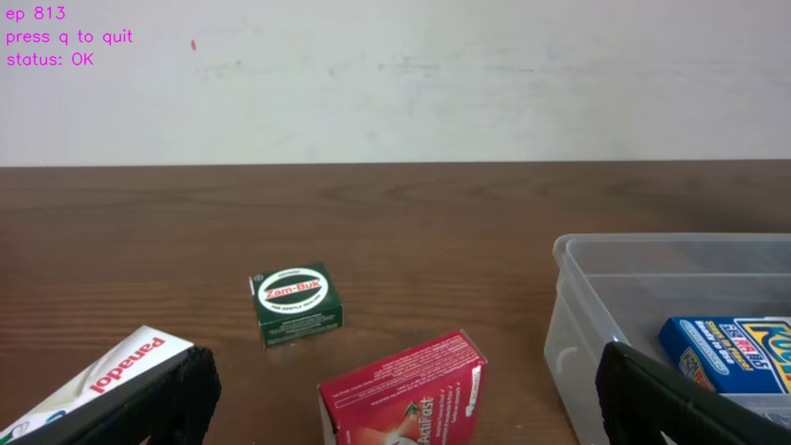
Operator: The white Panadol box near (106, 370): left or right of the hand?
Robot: Left
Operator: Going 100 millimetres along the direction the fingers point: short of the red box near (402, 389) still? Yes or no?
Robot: No
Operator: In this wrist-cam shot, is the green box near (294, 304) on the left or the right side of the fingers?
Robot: Left
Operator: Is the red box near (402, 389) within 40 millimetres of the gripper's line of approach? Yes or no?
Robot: No
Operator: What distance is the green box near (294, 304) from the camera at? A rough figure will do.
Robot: 313 millimetres
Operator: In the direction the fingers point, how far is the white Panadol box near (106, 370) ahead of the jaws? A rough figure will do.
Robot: 117 millimetres
